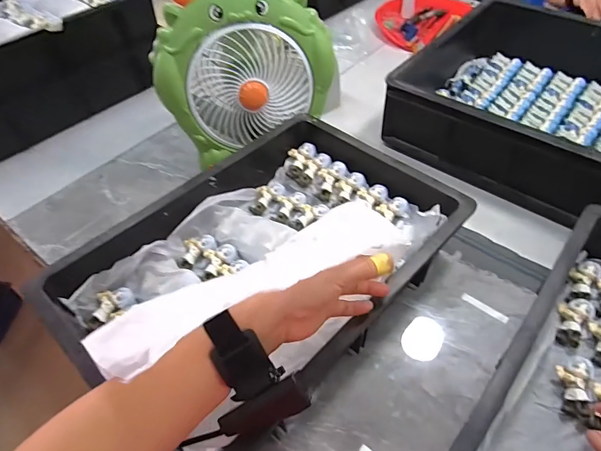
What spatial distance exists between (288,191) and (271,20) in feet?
0.74

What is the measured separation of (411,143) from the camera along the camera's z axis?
67.2 cm

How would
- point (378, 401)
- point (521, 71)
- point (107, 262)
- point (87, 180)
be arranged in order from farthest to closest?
1. point (521, 71)
2. point (87, 180)
3. point (107, 262)
4. point (378, 401)

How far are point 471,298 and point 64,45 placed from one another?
2.544ft

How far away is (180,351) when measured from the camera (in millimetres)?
265

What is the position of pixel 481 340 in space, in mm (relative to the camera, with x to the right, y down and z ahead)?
(226, 143, 469)

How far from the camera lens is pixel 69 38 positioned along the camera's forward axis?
0.71m

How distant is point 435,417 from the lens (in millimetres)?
399

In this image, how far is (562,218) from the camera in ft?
1.84

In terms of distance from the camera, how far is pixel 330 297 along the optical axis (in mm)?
294

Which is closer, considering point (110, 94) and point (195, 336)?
point (195, 336)

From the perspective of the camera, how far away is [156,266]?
19.84 inches

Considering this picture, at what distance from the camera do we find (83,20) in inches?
27.87

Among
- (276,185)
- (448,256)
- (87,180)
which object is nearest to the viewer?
(448,256)

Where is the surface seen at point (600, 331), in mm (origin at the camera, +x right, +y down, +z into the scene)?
(346, 122, 428)

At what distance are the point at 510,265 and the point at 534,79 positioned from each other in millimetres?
448

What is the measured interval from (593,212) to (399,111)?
319mm

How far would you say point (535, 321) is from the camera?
36.6cm

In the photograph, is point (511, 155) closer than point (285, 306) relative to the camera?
No

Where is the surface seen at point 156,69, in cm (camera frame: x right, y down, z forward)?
(-18.8, -20.3, 54.0)

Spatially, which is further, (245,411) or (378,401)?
(378,401)

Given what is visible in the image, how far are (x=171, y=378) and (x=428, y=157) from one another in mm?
549

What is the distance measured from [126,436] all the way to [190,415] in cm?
4.4
